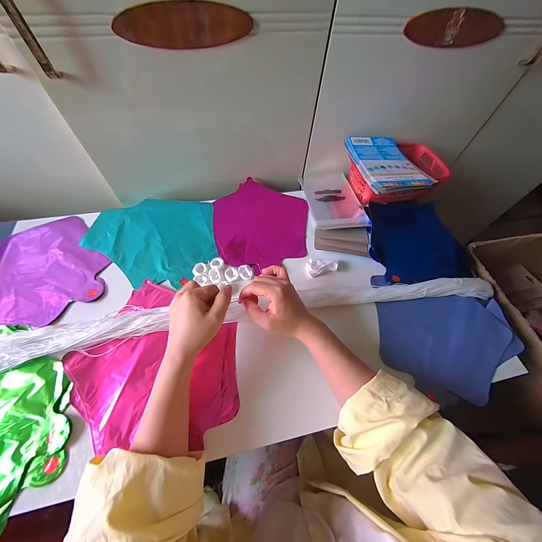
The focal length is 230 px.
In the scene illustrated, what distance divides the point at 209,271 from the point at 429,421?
1.264ft

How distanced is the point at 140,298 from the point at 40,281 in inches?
7.59

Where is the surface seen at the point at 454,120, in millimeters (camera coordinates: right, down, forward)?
(492, -404, 619)

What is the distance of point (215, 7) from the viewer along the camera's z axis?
1.088ft

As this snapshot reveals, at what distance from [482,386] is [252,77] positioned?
0.81 m

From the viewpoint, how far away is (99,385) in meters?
0.34

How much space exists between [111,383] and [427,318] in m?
0.53

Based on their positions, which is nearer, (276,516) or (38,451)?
(38,451)

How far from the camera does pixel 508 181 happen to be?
727 mm

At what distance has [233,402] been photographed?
33.4 centimetres

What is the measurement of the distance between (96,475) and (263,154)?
2.412 feet

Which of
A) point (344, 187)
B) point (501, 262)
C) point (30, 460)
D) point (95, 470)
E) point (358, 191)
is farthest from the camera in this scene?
point (501, 262)

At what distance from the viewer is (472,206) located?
86.8 cm

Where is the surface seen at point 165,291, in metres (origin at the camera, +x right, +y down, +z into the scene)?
(-0.190, 0.036, 0.414)

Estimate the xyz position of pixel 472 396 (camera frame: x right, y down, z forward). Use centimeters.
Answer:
(31.4, 19.6, 35.9)

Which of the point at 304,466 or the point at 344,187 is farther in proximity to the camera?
the point at 344,187

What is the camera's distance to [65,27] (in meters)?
0.32

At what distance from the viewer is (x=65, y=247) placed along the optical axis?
0.46 meters

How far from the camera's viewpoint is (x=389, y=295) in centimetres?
41.5

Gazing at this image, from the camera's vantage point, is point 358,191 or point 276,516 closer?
point 276,516

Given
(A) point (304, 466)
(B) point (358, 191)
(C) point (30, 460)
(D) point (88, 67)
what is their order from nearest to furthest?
(C) point (30, 460) < (D) point (88, 67) < (A) point (304, 466) < (B) point (358, 191)

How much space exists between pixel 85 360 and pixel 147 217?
0.991ft

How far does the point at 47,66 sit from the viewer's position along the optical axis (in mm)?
327
